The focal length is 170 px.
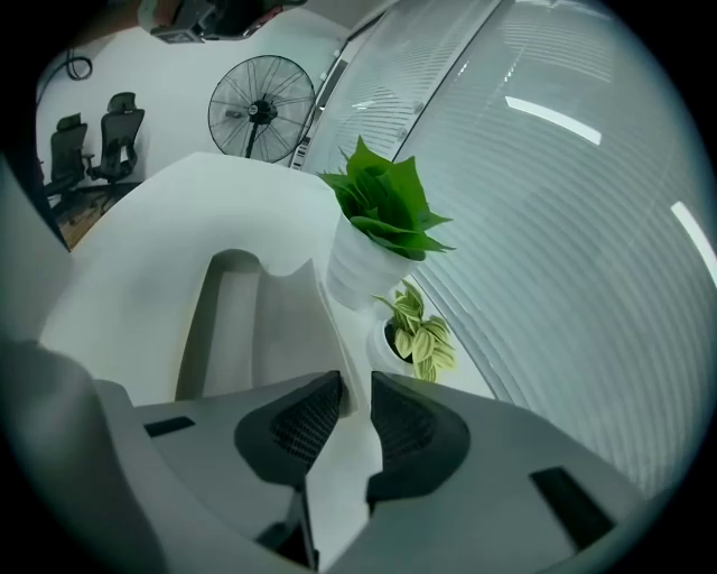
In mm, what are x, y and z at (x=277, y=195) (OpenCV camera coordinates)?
(-207, -230, 378)

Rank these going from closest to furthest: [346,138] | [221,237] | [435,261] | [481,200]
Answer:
[221,237]
[481,200]
[435,261]
[346,138]

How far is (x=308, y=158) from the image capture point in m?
1.124

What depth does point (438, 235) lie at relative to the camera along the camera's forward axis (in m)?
0.328

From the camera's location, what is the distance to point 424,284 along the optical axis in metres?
0.356

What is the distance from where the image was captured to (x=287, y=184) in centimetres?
46.8

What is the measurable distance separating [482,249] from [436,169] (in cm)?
21.4

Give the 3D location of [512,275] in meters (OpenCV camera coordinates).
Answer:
(0.246, -0.017, 0.216)

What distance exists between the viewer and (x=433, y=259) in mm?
338

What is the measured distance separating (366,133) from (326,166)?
38.3 cm

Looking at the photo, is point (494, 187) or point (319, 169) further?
point (319, 169)

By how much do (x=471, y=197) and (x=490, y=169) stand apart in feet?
0.217

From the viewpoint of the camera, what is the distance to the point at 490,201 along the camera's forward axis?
23.8 centimetres

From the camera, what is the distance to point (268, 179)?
1.437 feet

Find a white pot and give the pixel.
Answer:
(360, 276)

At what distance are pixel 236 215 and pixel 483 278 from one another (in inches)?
17.54

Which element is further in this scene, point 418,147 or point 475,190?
point 418,147

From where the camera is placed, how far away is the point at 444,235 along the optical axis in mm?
318
